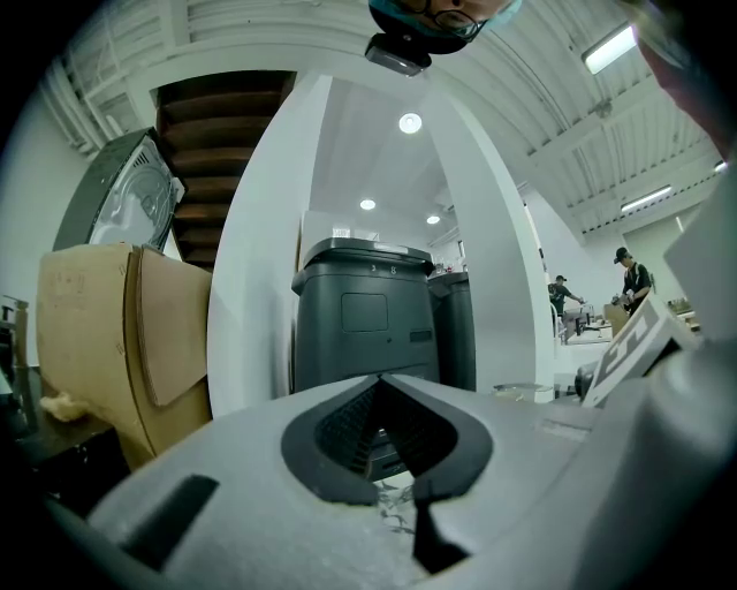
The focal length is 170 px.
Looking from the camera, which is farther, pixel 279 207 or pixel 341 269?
pixel 279 207

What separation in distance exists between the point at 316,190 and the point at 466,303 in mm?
5410

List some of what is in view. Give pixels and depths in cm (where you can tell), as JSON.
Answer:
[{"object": "white pillar", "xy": [259, 265], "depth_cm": 47.2}, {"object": "cardboard box", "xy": [115, 334]}]

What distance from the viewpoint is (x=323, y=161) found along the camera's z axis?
3.858 metres

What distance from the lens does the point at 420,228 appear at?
20.646ft

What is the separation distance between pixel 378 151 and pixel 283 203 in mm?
4384

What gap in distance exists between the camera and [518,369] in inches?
17.20

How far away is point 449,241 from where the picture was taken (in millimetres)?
6344

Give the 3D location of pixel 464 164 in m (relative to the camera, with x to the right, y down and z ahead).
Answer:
(0.412, -0.587, 0.636)

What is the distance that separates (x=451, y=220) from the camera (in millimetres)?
5819

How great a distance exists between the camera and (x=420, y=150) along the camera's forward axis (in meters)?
3.609

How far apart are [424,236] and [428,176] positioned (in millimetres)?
2594

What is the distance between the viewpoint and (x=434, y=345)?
0.661 m

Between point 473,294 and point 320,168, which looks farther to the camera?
point 320,168

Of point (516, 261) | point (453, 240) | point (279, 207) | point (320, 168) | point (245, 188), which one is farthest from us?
point (453, 240)

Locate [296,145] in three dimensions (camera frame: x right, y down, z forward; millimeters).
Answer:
(-385, -734, 674)

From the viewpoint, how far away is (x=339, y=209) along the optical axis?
17.794ft

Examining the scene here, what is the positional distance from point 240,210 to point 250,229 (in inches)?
2.91
